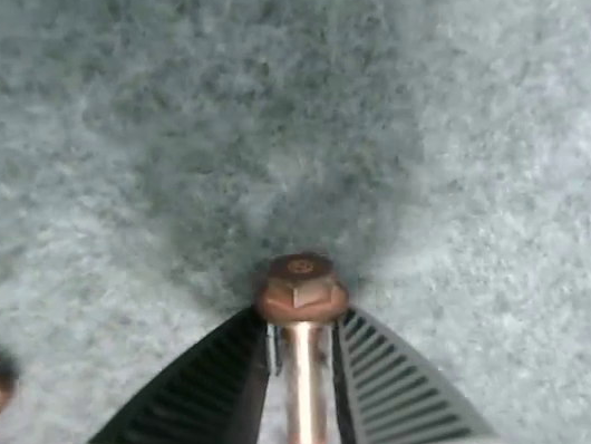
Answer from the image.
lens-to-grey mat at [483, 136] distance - 12 centimetres.
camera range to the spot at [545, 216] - 13 centimetres.
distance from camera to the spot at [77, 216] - 10 centimetres.
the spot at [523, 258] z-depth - 13 centimetres.
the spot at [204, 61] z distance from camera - 10 centimetres.
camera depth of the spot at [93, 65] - 10 centimetres.
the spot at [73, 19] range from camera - 9 centimetres.
